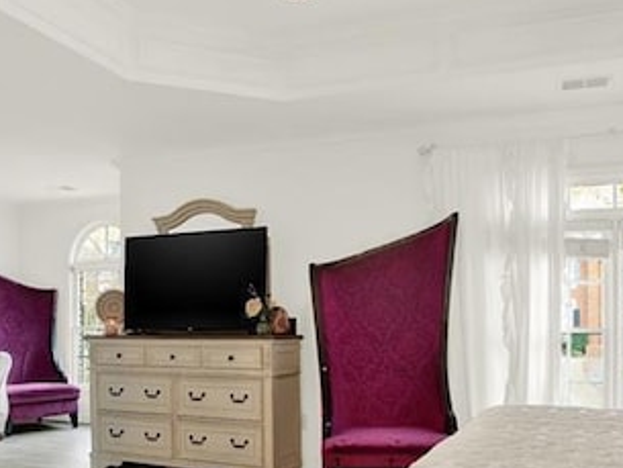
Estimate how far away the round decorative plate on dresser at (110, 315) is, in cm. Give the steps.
Edge pixels: (110, 288), (110, 336)
Real size ≈ 36.5 cm
Size in pixels = 336 - 288 = 48 px
Focal length ≈ 640 px
Distance from the camera = focal length * real size / size in pixels = 640 * 36.5 / 48 = 486.7 cm
